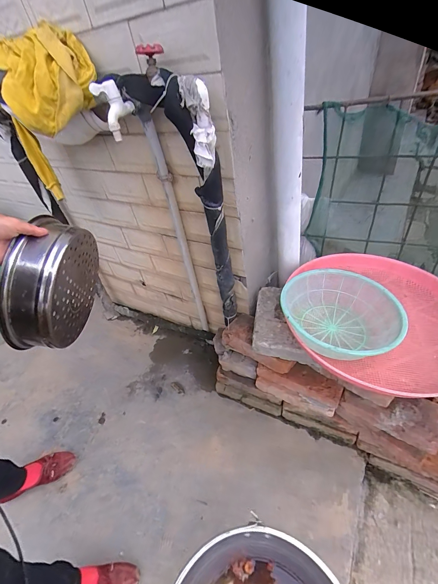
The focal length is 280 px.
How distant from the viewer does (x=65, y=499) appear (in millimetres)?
840

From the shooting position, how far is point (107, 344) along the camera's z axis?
1.285 meters

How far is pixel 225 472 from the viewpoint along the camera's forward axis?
33.52 inches

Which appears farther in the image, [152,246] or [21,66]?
[152,246]

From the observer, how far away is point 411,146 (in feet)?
2.931

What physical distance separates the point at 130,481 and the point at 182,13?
112.9cm

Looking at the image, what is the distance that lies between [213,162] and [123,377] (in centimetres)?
92.1

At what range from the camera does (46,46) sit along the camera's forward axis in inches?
22.07

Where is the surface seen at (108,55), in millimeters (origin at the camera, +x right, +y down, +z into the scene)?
(-231, -492, 586)

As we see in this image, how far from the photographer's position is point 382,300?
2.607ft

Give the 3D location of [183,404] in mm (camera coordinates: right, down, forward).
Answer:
(-127, 404, 1010)

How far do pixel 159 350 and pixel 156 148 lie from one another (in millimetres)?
805

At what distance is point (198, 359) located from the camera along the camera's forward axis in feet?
3.774

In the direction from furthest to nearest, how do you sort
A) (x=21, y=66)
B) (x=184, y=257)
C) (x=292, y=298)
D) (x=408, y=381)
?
(x=184, y=257) > (x=292, y=298) > (x=408, y=381) > (x=21, y=66)

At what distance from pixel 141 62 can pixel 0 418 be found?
1.247m

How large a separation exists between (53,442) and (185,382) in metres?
0.489

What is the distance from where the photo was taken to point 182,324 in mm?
1231

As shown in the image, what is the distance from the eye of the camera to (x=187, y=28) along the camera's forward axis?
49.5 cm

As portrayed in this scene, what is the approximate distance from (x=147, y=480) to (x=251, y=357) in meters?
0.483

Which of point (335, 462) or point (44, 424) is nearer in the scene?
point (335, 462)

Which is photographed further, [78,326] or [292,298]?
[292,298]

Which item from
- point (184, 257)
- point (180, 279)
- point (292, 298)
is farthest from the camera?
point (180, 279)

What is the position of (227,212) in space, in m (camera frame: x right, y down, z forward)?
(0.021, -0.204, 0.723)
